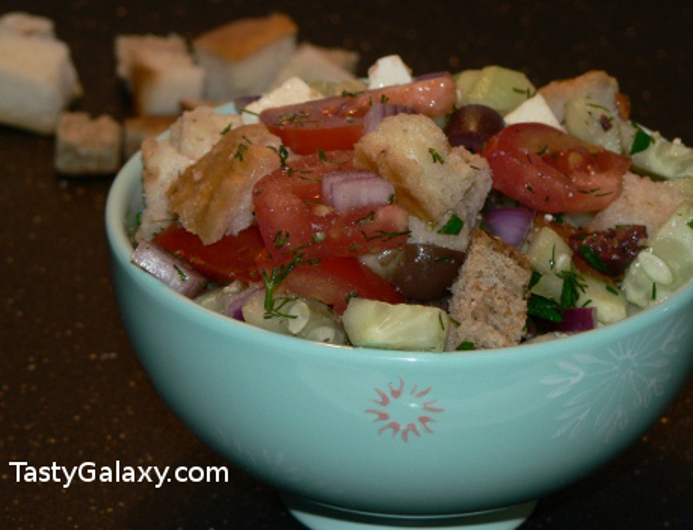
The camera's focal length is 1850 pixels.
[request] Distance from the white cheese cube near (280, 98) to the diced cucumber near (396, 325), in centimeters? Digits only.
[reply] 9.2
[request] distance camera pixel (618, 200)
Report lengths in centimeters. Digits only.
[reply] 41.8
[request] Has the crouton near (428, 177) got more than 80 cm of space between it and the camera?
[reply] no
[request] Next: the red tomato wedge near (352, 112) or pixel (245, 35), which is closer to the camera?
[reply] red tomato wedge near (352, 112)
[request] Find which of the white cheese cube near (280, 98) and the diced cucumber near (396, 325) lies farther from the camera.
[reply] white cheese cube
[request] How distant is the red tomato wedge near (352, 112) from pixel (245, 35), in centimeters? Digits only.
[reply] 23.4
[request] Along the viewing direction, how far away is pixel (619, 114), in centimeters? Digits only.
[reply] 45.5
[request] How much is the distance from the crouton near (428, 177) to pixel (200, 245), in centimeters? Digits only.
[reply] 5.4
